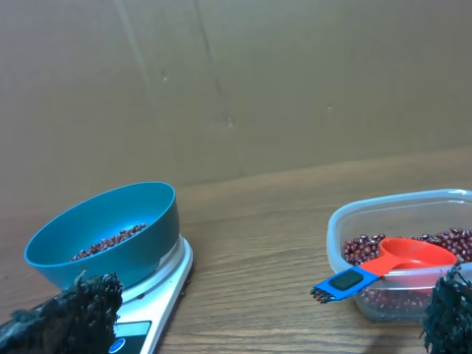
The white scale located at x=149, y=299 lies ahead of the gripper tips, along the gripper axis, by 18.7 centimetres.
To point right at the white scale located at x=149, y=299, the image-frame shift for the gripper is down.
Horizontally, the scoop located at x=408, y=254 is offset from the gripper to the right.
The arm's lateral step to align the jaws with the bowl located at x=139, y=203 is 19.6 centimetres left.
The scoop located at x=408, y=254 lies ahead of the gripper tips, along the gripper axis, by 15.7 centimetres.
